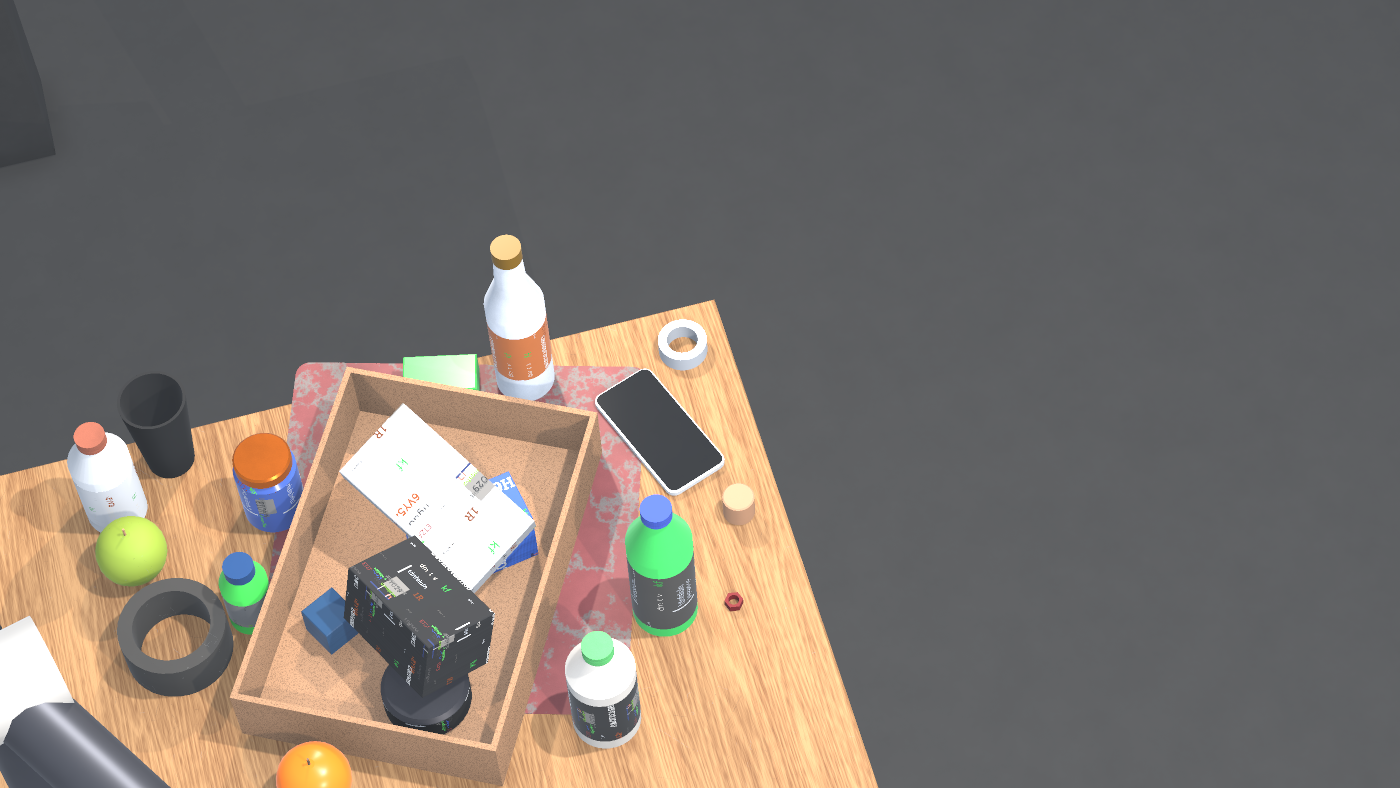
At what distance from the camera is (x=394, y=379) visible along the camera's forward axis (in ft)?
10.226

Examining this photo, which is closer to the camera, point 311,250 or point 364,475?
point 364,475

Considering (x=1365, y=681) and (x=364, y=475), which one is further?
(x=1365, y=681)

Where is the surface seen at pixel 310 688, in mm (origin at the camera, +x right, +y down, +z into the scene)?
(-377, 285, 3014)

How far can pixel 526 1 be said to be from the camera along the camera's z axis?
175.03 inches

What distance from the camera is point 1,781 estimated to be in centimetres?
297.6

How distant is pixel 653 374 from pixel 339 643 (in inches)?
16.99

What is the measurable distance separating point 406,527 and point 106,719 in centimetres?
34.6

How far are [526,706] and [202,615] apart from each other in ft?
1.104

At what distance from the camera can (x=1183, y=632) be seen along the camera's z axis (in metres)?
3.862

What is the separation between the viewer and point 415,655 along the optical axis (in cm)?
290.7

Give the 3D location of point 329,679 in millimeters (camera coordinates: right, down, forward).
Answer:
(-359, 277, 3019)

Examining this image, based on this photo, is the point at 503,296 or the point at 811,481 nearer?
the point at 503,296

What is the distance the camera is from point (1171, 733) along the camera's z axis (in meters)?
3.789

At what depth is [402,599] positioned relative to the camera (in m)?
2.923

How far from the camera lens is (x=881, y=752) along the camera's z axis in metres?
3.789

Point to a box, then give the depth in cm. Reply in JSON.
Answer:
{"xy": [438, 497], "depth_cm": 299.4}

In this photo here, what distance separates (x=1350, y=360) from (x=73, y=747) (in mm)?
2100

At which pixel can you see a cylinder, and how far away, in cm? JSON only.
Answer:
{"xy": [738, 504], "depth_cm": 307.6}
